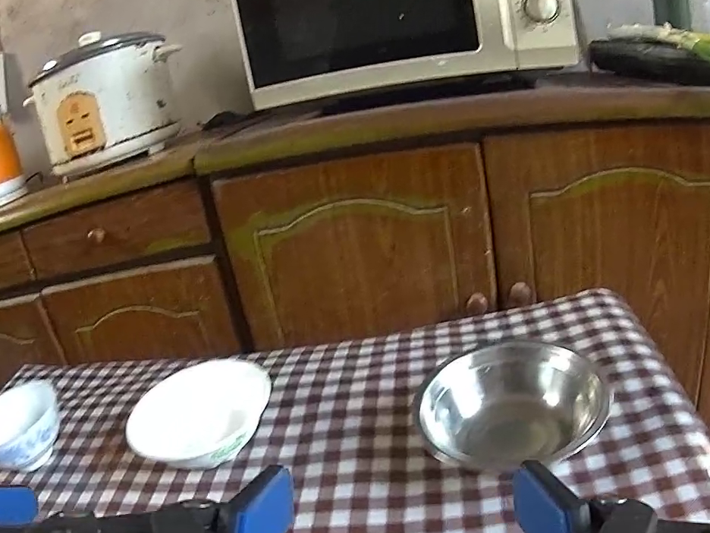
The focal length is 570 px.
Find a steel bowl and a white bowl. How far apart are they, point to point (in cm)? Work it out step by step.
Steel bowl: at (510, 404), depth ≈ 51.1 cm
White bowl: at (198, 417), depth ≈ 56.0 cm
Offset across the image ≈ 31.2 cm
Depth offset = 56.0 - 51.1 = 4.9 cm
Distance = √(offset across the image² + depth offset²) = √(31.2² + 4.9²) = 31.6 cm
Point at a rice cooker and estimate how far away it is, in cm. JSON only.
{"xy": [105, 99], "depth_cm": 79.4}
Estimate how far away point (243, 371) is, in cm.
56.4
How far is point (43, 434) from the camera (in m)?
0.52
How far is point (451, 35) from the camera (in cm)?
66.5
